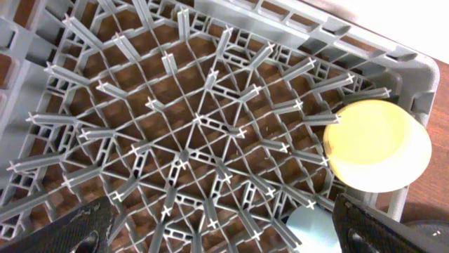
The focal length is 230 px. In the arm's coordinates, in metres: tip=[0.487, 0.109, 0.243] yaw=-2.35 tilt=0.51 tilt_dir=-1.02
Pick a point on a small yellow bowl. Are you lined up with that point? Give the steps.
Small yellow bowl: at (377, 146)
Spot straight below the gripper: (201, 157)
Error right in the image ~ 0.192 m
Error up in the image ~ 0.020 m
Image right, in the arm's axes = (cos(yaw), sin(yaw)) = (cos(-2.35), sin(-2.35)) = (-0.703, -0.711)
Image up, in the arm's axes = (-sin(yaw), cos(yaw)) = (0.711, -0.703)
Move = error right * image right + error up * image up = 0.192 * (-0.703, -0.711) + 0.020 * (0.711, -0.703) = (-0.121, -0.151) m
New position = tip + move = (0.487, 0.109) + (-0.121, -0.151) = (0.366, -0.042) m
Length of the move = sqrt((-0.121)**2 + (-0.151)**2) = 0.193 m
Lined up (within 0.02 m)? 0.193 >= 0.02, so no
